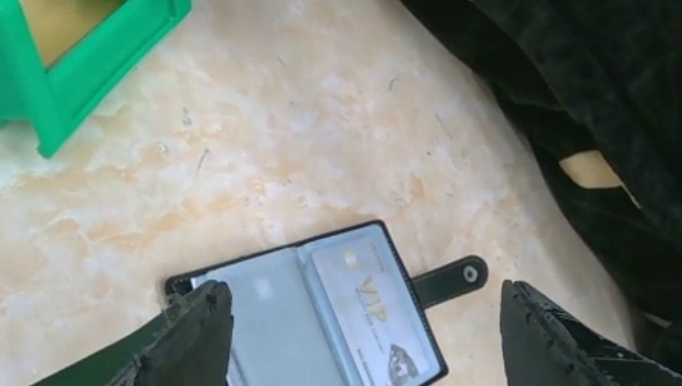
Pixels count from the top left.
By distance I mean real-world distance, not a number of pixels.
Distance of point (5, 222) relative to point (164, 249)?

6.9 centimeters

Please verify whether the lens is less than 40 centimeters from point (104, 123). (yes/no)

yes

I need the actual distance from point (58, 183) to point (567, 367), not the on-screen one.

25.1 centimeters

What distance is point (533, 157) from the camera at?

58.6 centimeters

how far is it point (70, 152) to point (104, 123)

2.5 centimeters

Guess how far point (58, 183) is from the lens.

29.1 centimeters

